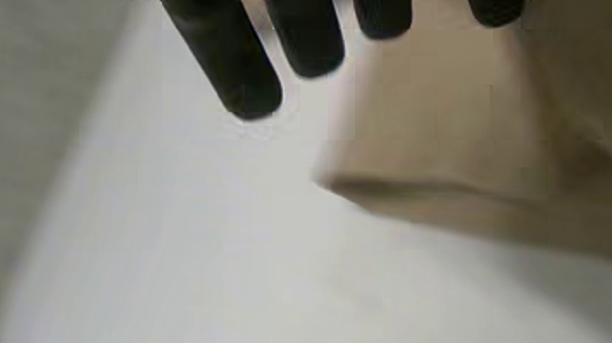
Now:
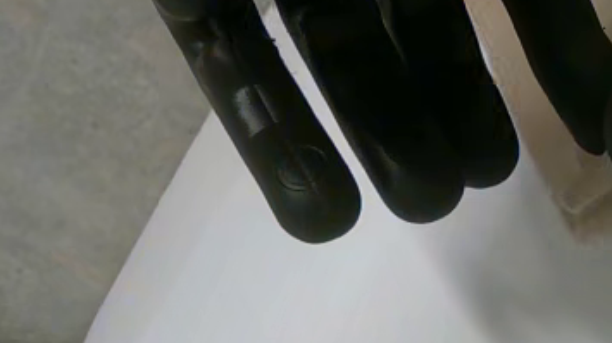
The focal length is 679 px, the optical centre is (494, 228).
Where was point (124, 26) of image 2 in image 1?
[5, 82]
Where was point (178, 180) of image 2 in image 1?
[62, 194]
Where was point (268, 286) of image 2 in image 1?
[140, 243]
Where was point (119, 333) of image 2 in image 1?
[31, 310]
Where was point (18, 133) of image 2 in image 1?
out of view
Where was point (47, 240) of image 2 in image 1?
out of view
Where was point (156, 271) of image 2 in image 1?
[55, 260]
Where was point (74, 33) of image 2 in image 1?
out of view
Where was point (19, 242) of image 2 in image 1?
out of view
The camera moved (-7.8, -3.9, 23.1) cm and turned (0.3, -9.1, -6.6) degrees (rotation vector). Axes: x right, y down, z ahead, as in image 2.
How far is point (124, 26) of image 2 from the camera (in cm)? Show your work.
Match in image 1: (5, 82)
Lens distortion: too large to triangulate
Estimated depth ≈ 50.0 cm
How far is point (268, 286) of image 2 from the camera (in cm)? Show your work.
Match in image 1: (140, 243)
Lens distortion: small
With the camera's turn undone = (140, 243) rotated by (-0.3, 9.1, 6.6) degrees = (268, 213)
Shift in y = 213 - 286 = -73 px
Pixels from centre = 213 - 228 = -15 px
Depth = (focal length * move down - pixels from centre * move ahead) / shift = (679 * (-3.9) - (-15) * 23.1) / (-73) = (-2648.1 - (-346.5)) / (-73) = -2301.6 / (-73) = 31.5 cm
